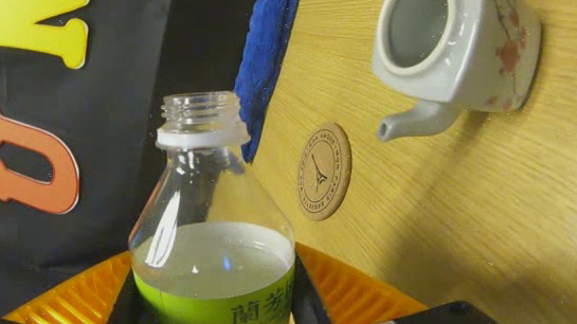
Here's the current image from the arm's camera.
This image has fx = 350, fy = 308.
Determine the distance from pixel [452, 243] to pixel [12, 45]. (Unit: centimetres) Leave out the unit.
77
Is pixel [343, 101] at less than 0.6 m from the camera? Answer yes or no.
Yes.
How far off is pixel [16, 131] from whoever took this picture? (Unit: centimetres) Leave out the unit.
58
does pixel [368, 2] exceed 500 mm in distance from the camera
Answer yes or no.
No.
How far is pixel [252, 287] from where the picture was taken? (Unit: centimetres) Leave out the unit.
10
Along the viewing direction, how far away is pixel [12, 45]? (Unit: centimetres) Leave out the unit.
47
